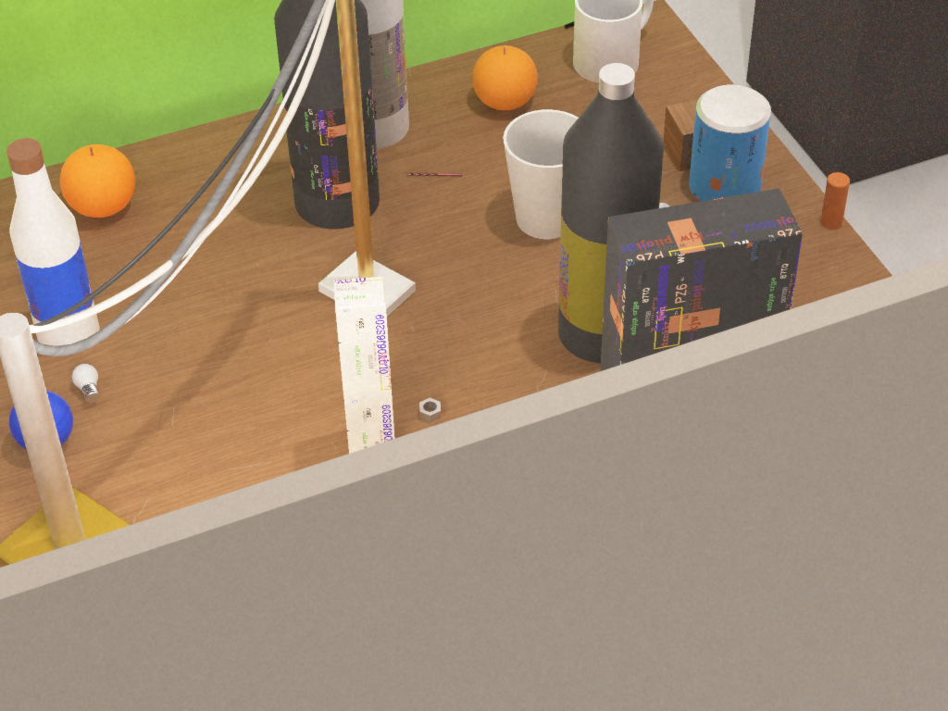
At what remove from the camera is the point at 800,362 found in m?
1.109

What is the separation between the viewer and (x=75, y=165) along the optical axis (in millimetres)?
1901

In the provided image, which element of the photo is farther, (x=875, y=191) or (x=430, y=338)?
(x=875, y=191)

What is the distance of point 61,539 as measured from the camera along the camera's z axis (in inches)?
63.50

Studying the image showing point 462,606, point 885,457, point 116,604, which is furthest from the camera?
point 885,457

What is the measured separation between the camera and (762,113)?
73.71 inches

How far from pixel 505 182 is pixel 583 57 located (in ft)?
0.641

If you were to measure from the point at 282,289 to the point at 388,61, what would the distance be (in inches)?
10.40

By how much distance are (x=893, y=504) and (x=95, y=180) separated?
951 millimetres

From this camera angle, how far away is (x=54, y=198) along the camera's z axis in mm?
1705

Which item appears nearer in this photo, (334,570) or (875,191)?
(334,570)

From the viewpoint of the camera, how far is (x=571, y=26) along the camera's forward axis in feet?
7.049

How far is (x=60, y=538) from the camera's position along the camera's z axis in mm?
1612

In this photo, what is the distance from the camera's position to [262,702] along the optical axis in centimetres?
112.7

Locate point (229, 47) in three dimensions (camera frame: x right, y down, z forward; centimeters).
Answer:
(-27.1, -34.1, 210.1)

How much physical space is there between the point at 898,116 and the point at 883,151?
0.069 meters

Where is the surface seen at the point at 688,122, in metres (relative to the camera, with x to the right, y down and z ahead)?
(0.221, -0.241, 1.958)

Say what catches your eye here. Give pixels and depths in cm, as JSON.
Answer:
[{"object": "cylinder", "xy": [835, 200], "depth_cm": 188.7}, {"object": "bulb", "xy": [86, 381], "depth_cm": 176.1}]
